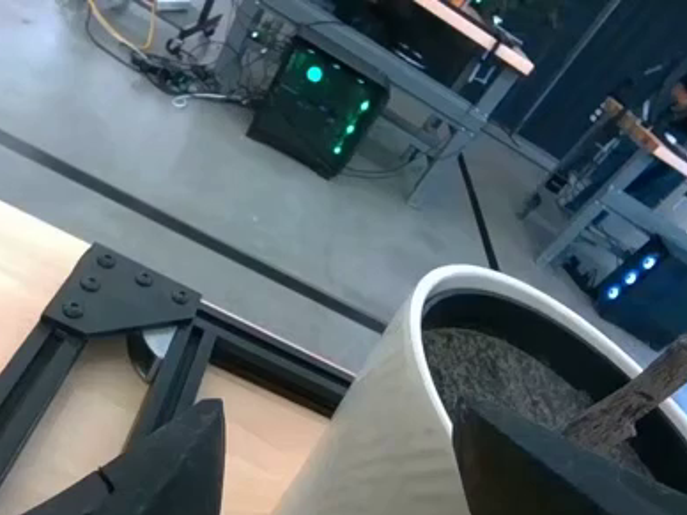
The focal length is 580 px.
1. To get the white plant pot located at <425, 462> straight ahead of the gripper, up or down in its camera view? Answer in JSON.
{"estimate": "down"}
2. how far forward along the approach axis is the white plant pot located at <425, 462> relative to the finger tips
Give it in centimeters. Answer in JSON.
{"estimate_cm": 1.5}
3. Should the jaws be shifted right to match up with the white plant pot located at <425, 462>? Answer in JSON.
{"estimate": true}
